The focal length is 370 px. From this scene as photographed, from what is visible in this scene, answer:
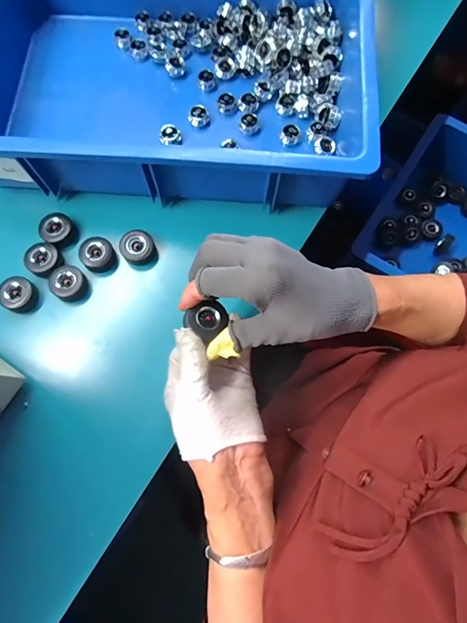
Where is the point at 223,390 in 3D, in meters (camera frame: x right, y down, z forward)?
(-0.009, 0.073, 0.339)

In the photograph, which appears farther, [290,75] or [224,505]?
[290,75]

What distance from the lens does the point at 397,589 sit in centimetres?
19.6

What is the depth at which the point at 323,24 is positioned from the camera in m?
0.483

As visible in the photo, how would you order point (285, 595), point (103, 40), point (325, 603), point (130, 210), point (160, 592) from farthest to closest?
point (160, 592), point (103, 40), point (130, 210), point (285, 595), point (325, 603)

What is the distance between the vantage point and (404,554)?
0.202 meters

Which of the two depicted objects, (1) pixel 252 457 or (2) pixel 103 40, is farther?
(2) pixel 103 40

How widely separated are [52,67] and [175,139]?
204 millimetres

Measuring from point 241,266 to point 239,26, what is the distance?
372 mm

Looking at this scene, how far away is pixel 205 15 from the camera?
512 mm

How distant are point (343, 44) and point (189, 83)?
19.3 centimetres

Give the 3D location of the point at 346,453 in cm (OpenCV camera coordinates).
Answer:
(9.0, 11.4, 29.6)

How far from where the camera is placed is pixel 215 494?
299 millimetres

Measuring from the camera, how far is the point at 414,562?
0.642 feet

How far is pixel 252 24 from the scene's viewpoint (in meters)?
0.479

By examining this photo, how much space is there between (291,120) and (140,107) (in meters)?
0.190

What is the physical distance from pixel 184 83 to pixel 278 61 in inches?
4.72

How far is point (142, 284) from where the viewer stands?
1.359ft

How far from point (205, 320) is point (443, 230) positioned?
56.4cm

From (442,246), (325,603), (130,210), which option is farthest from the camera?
(442,246)

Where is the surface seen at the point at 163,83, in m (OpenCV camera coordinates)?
(-0.091, -0.294, 0.488)

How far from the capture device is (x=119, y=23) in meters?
0.510
